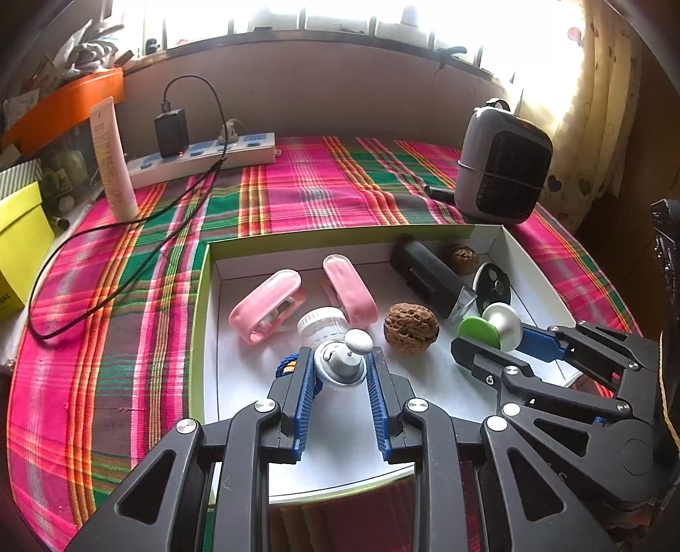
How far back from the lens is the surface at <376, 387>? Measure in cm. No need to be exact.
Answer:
Estimated at 9 centimetres.
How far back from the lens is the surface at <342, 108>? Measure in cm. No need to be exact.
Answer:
Estimated at 44 centimetres.
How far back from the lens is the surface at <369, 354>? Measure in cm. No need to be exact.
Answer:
Estimated at 11 centimetres.
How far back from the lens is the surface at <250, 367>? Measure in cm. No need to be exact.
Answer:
Estimated at 14 centimetres.
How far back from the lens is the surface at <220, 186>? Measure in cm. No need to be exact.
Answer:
Estimated at 27 centimetres.
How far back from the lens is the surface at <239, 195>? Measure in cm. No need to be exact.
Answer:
Estimated at 25 centimetres.
